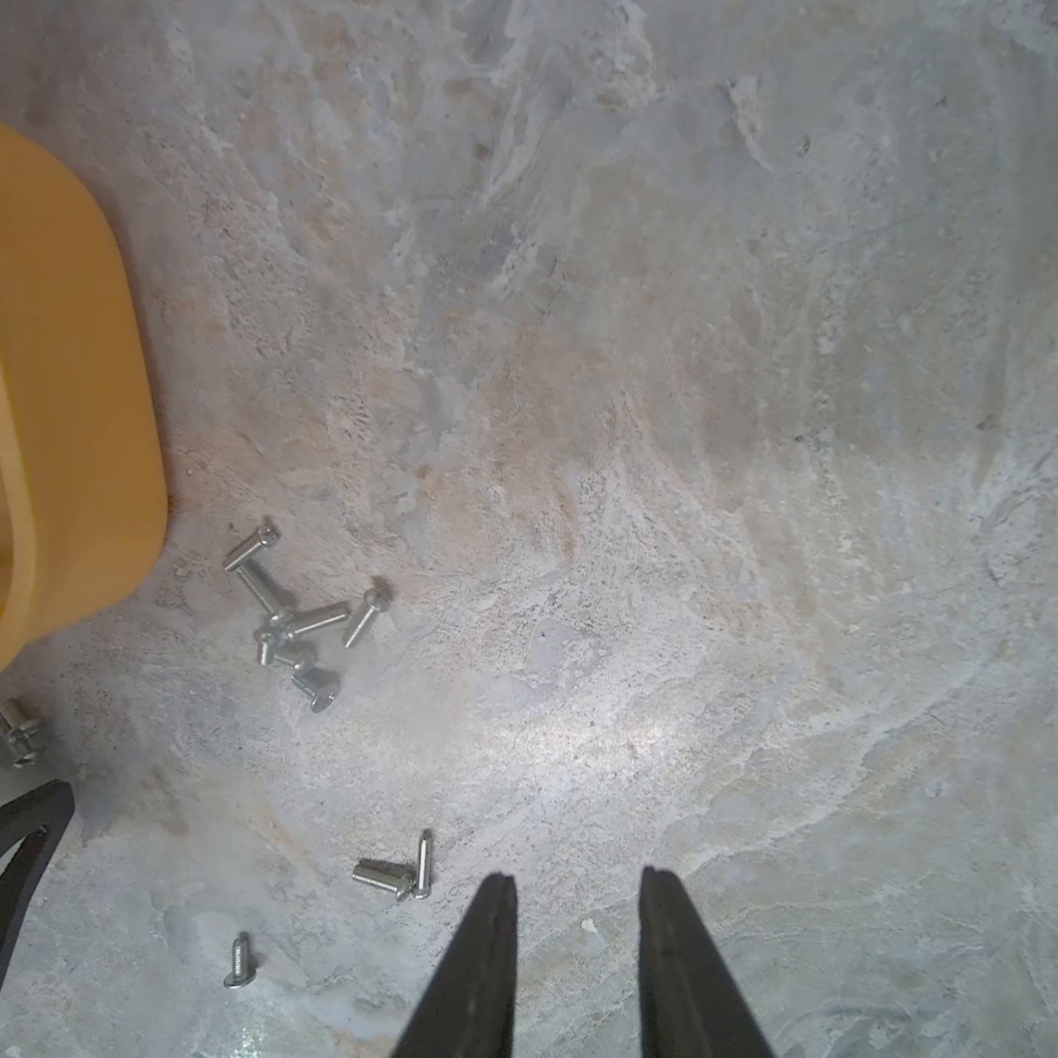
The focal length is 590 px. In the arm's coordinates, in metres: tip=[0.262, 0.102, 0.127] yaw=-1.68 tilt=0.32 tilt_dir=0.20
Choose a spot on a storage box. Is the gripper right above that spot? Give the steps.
Storage box: at (74, 405)
Spot straight below the gripper: (615, 656)
Offset right in the picture ~ -0.151 m
Offset up in the picture ~ 0.078 m
Picture right, in the arm's axes = (cos(yaw), sin(yaw)) = (cos(-1.68), sin(-1.68)) = (-0.109, -0.994)
Picture up, in the arm's axes = (-sin(yaw), cos(yaw)) = (0.994, -0.109)
Move = offset right * picture right + offset up * picture up = -0.151 * (-0.109, -0.994) + 0.078 * (0.994, -0.109) = (0.094, 0.142) m
Target = tip + move = (0.262, 0.102) + (0.094, 0.142) = (0.356, 0.244) m
Length of the move = sqrt(0.094**2 + 0.142**2) = 0.170 m
Lined up (within 0.02 m)? 0.170 >= 0.02, so no
